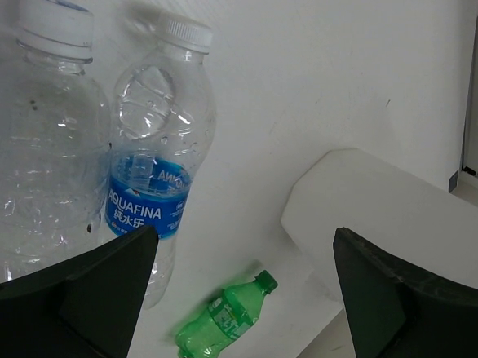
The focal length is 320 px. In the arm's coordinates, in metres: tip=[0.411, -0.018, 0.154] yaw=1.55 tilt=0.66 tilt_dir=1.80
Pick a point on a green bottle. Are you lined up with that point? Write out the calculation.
Green bottle: at (231, 314)
Spot straight below the gripper: (133, 117)
Gap right in the picture: about 0.044 m
Gap up in the picture: about -0.282 m
Picture right, in the arm's axes = (cos(yaw), sin(yaw)) = (cos(1.55), sin(1.55)) = (0.021, 1.000)
Picture up, in the arm's axes = (-sin(yaw), cos(yaw)) = (-1.000, 0.021)
Move = gap right * picture right + gap up * picture up = 0.044 * (0.021, 1.000) + (-0.282) * (-1.000, 0.021) = (0.283, 0.038) m
New position = tip + move = (0.411, -0.018) + (0.283, 0.038) = (0.694, 0.020) m
Distance to move = sqrt(0.283^2 + 0.038^2) = 0.286 m
Lined up (within 0.02 m)? 0.286 >= 0.02, so no
